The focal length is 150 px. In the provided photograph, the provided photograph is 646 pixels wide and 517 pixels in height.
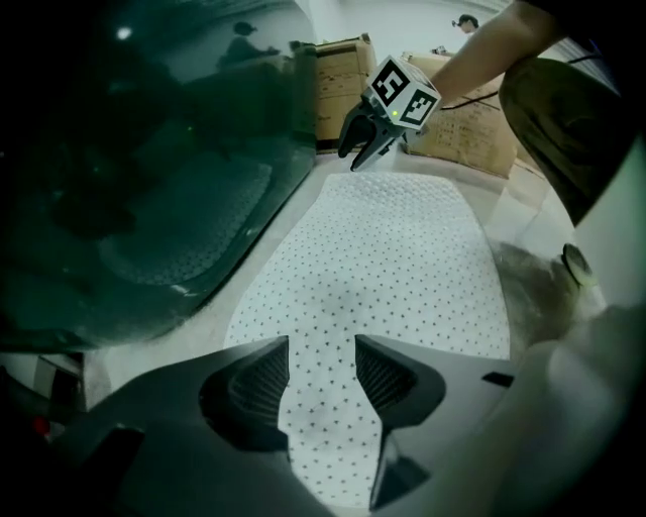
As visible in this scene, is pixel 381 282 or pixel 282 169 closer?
pixel 381 282

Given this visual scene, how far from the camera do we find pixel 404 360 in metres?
0.063

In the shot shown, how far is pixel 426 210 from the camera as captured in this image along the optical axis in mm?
290

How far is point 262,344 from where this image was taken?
0.091 meters

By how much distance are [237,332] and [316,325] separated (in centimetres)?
10.6

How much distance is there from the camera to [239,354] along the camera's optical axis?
0.235 ft

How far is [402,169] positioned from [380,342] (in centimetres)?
59.1

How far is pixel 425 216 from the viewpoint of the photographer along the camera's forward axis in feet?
0.911

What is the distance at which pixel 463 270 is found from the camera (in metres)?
0.185

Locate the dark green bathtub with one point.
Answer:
(151, 182)

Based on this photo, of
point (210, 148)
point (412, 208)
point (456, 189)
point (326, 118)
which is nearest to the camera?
point (210, 148)

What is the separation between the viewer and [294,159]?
35.9 cm

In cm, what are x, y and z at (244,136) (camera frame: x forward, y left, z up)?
(17.7, 11.6, 18.3)

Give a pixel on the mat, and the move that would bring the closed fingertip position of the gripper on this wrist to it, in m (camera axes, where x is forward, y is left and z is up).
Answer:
(395,264), offset (0.103, -0.100, 0.045)

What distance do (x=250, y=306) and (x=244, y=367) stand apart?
0.500 feet

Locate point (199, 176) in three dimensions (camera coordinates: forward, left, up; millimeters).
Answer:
(134, 141, 94)

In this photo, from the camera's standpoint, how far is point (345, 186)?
40.5 cm

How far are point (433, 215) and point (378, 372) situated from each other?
0.327m

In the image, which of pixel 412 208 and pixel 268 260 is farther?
pixel 412 208
